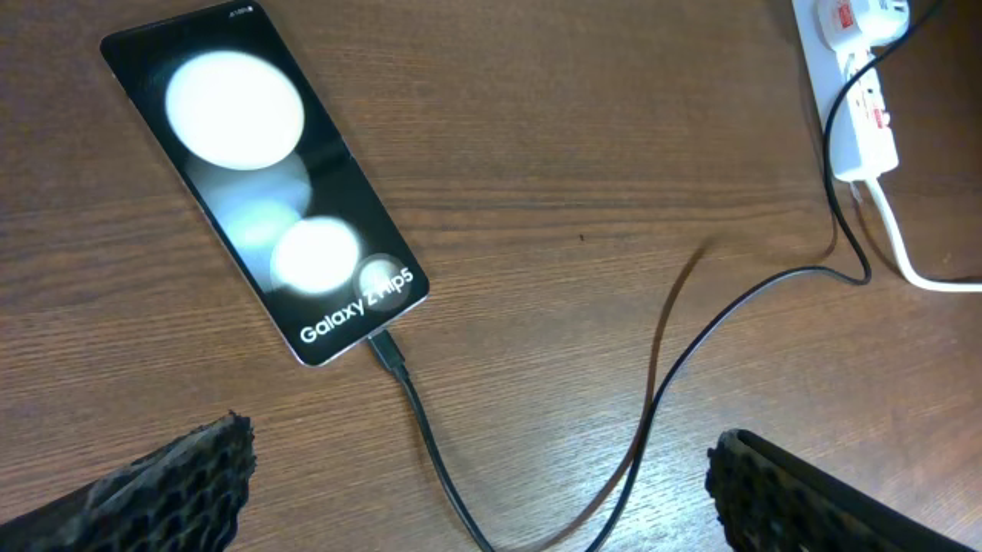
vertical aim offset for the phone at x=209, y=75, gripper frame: up 56 mm
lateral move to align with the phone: left 126 mm
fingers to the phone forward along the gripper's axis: 166 mm
